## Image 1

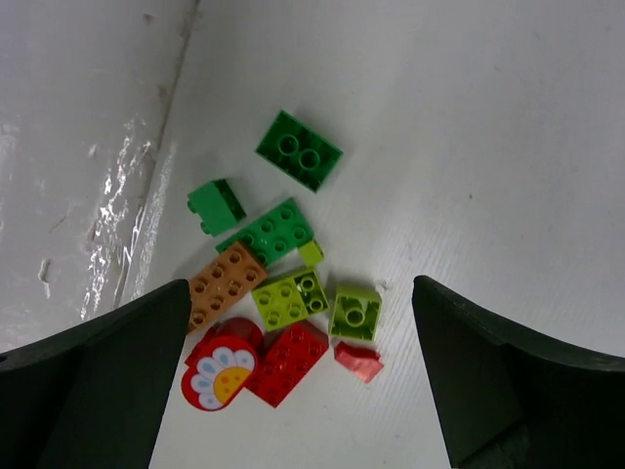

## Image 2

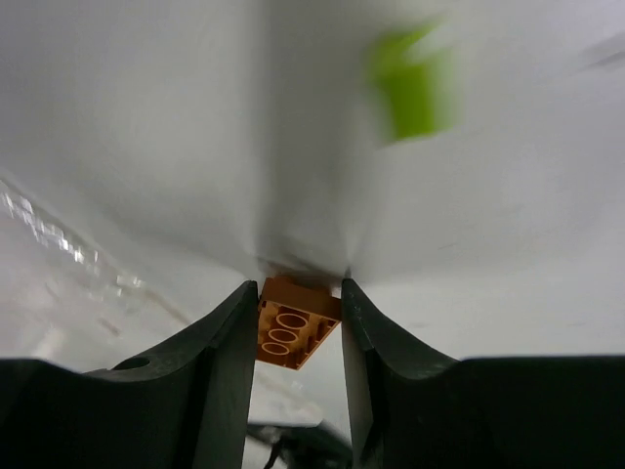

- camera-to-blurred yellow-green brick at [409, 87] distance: 8.4cm
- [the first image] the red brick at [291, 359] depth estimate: 27.3cm
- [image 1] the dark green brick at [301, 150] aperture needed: 3.1cm
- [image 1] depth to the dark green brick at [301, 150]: 24.7cm
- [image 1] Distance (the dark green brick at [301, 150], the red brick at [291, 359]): 14.5cm
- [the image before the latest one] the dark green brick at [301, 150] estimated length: 4.7cm
